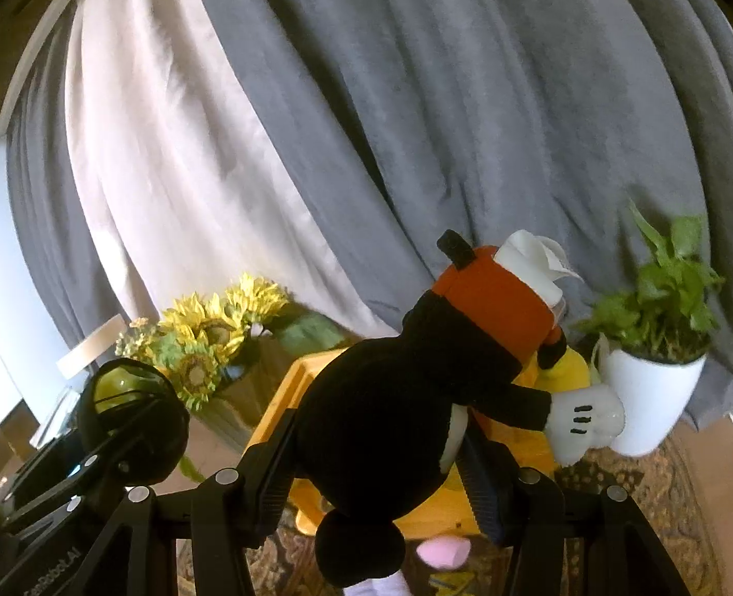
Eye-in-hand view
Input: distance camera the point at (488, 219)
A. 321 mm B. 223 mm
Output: A.
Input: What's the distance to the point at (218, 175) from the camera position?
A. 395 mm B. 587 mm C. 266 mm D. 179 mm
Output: A.
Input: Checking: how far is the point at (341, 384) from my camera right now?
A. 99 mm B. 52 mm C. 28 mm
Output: A.
